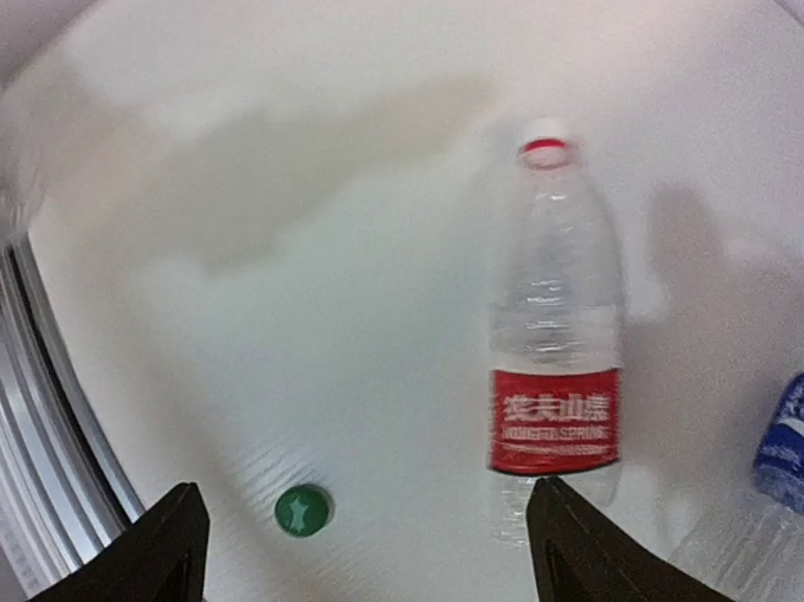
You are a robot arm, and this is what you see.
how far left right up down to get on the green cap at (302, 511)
Left by 3.3 cm, down by 12.9 cm.
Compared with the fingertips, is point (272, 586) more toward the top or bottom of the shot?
Bottom.
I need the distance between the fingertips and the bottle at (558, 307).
Approx. 18.6 cm.
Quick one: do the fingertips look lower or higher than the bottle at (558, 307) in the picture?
Lower.
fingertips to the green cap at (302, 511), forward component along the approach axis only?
Approx. 9.3 cm.
